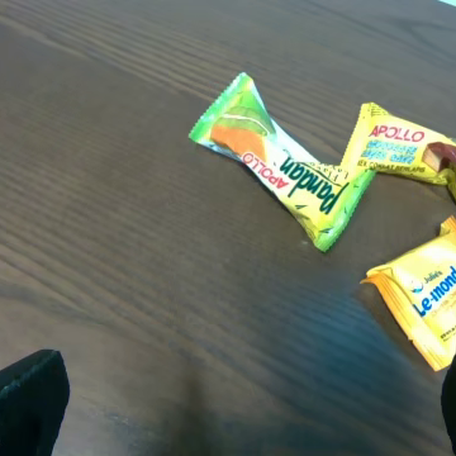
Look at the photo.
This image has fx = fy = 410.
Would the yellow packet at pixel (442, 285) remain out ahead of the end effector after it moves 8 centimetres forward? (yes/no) yes
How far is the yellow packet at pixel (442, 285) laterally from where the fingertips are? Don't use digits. ten centimetres to the right
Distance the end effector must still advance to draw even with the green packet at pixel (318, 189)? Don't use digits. sixteen centimetres
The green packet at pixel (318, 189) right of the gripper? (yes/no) yes
